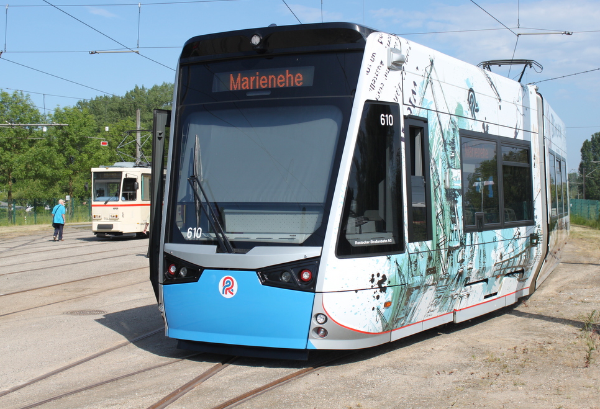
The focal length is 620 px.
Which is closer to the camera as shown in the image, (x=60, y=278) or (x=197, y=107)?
(x=197, y=107)

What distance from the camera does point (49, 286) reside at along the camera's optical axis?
11642mm

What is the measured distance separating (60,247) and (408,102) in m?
17.7

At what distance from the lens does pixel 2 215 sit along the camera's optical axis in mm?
39025

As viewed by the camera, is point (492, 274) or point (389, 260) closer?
point (389, 260)

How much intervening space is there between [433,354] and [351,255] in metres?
1.58

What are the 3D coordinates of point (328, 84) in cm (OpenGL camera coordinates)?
(26, 110, -566)

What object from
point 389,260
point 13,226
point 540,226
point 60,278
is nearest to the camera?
point 389,260

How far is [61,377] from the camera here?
215 inches

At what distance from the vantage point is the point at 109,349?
653cm

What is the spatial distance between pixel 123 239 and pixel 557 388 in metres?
23.2

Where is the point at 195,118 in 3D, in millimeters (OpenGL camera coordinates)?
(-1014, 842, -6078)

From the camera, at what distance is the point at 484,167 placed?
24.4ft

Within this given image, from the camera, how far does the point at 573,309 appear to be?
8.88 meters

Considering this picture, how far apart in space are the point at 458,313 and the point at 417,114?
2.35m

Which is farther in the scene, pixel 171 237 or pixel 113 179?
pixel 113 179

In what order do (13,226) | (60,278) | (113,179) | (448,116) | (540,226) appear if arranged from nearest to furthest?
(448,116), (540,226), (60,278), (113,179), (13,226)

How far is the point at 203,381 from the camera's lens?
5.20m

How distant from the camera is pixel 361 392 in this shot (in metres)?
4.89

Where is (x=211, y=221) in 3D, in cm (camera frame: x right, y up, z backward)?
(-81, -15, -572)

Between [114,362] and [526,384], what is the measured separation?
3730 mm

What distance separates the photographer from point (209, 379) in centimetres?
527

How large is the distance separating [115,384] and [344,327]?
6.44 ft
